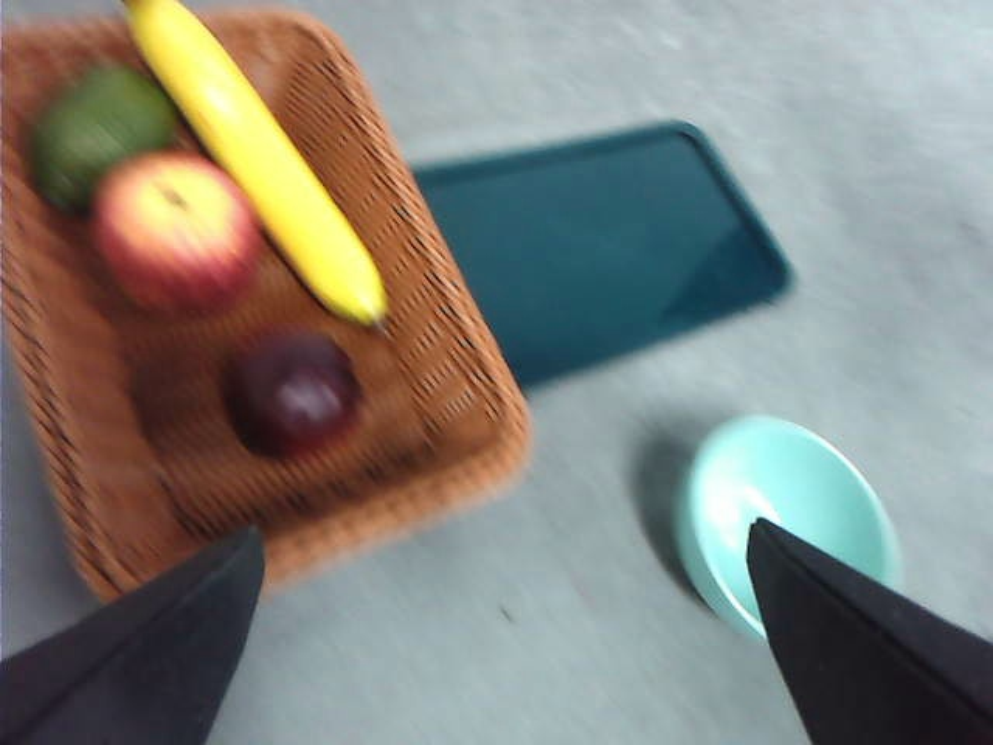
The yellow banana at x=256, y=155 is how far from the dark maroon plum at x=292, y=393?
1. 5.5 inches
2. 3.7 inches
1.
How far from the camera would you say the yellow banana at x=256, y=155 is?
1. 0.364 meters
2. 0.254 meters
1.
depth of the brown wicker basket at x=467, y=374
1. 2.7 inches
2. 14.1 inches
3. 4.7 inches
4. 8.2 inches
2.
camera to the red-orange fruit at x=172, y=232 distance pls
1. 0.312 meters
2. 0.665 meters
1.
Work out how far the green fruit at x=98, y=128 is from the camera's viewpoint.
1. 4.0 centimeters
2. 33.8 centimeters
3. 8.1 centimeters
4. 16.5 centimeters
2.
